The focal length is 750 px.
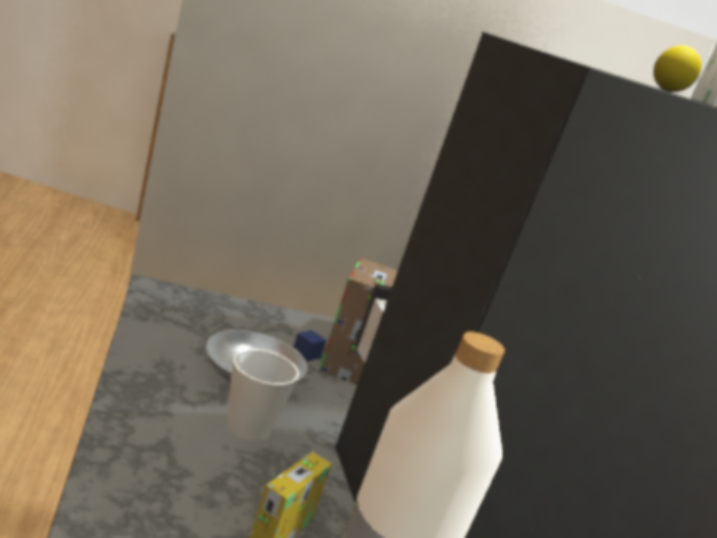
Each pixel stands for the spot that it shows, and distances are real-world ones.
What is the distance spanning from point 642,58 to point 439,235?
2.371 feet

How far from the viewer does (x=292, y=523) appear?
715 mm

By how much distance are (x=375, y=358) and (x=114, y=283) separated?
2059 millimetres

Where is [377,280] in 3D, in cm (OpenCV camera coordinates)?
(2.5, 1.8, 105.9)

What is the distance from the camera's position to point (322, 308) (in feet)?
4.492

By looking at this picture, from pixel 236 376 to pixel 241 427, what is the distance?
0.066 metres

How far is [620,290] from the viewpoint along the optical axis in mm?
669

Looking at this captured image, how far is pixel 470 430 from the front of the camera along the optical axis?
1.700 feet

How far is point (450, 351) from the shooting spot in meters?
0.682

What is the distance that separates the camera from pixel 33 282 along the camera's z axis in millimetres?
2513

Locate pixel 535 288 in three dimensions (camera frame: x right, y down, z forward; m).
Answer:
(0.149, 0.018, 0.646)

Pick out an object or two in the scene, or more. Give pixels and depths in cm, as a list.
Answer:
- ball (677, 69): 68.6 cm
- block (310, 344): 109.1 cm
- bottle (408, 523): 53.1 cm

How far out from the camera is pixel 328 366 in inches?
42.45

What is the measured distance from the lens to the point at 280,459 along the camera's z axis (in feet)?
2.806
